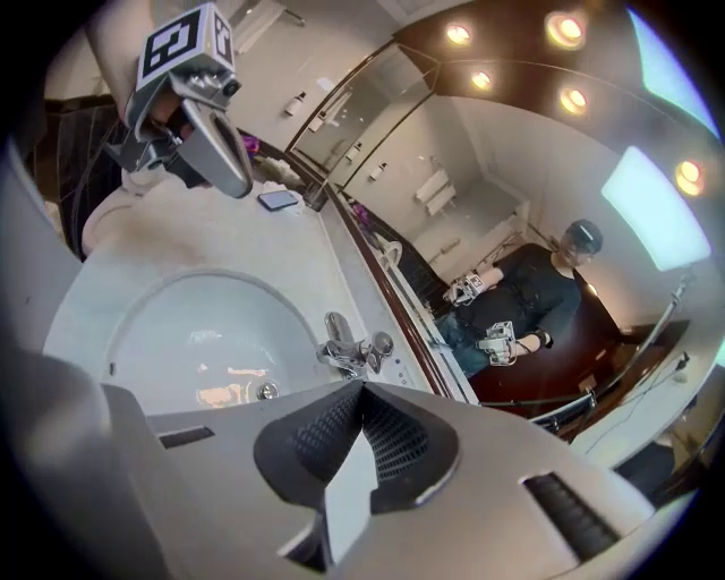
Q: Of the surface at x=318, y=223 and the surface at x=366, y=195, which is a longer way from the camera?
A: the surface at x=366, y=195
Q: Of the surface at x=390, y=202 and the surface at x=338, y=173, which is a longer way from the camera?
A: the surface at x=390, y=202
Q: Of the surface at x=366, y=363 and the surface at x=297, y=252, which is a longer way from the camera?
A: the surface at x=297, y=252
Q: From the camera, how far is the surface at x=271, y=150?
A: 79.5 centimetres
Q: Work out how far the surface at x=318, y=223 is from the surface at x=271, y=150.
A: 68.3 centimetres
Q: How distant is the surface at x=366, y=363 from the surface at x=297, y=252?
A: 36.9 centimetres
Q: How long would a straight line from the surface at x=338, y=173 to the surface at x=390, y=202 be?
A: 54.2 centimetres
